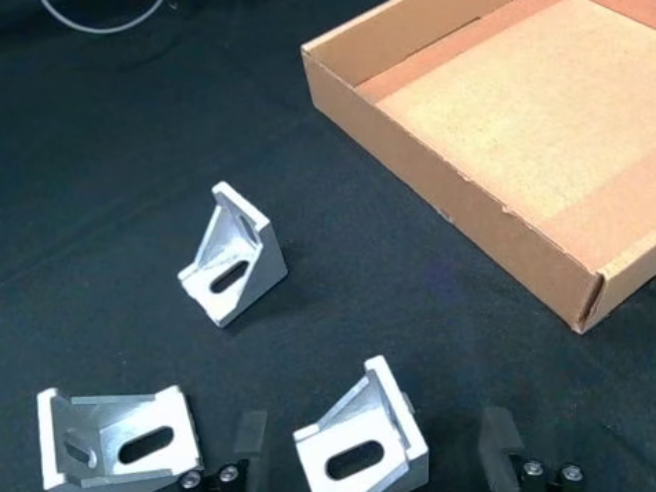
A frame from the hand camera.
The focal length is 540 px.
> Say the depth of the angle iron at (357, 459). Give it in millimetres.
The angle iron at (357, 459) sits about 202 mm away.
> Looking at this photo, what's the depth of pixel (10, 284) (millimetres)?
The depth is 275 mm.
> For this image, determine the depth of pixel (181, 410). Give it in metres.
I'd say 0.214 m.
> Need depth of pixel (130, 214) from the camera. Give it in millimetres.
The camera is 293 mm from pixel (130, 214).
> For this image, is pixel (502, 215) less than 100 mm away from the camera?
no
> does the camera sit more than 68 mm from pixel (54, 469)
yes
